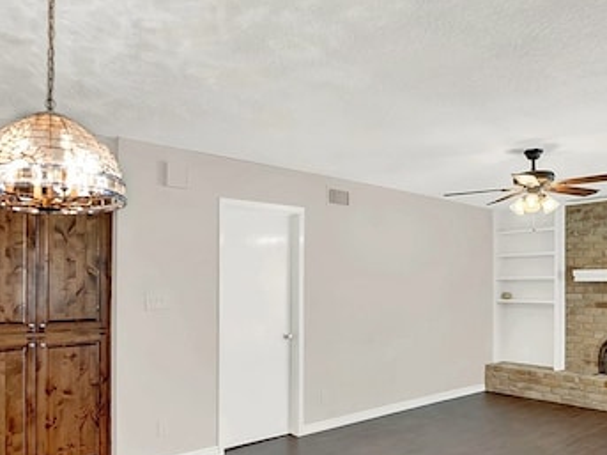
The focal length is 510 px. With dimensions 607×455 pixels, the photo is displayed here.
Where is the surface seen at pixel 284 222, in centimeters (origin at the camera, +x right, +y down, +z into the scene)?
(-21, -3, 503)

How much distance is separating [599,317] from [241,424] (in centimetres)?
471

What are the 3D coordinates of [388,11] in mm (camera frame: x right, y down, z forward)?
(326, -860, 2257)

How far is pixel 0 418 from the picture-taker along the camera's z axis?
3.04m

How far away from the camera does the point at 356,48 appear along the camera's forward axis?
101 inches

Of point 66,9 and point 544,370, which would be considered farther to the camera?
point 544,370

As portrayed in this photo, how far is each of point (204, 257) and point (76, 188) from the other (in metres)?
2.37

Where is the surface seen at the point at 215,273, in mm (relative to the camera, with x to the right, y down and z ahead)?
(-749, 392, 4208)

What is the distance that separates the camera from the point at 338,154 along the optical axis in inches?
178

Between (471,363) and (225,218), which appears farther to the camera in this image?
(471,363)

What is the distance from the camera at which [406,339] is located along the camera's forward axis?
19.8ft

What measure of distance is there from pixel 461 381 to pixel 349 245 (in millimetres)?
2726

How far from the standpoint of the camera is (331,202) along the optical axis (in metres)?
5.33

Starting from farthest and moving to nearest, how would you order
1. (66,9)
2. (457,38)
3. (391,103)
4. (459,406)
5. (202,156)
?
(459,406)
(202,156)
(391,103)
(457,38)
(66,9)

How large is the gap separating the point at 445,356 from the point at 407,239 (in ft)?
5.33

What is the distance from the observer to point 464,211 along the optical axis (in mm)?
7120

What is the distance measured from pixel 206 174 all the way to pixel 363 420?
10.2 ft

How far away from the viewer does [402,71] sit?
2.86 metres

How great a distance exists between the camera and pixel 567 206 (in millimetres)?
7021

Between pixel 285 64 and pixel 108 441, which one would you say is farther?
pixel 108 441

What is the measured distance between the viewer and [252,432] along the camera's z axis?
4544 mm

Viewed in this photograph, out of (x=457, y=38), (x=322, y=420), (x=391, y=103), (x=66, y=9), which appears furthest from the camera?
(x=322, y=420)

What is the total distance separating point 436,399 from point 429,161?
3.12m
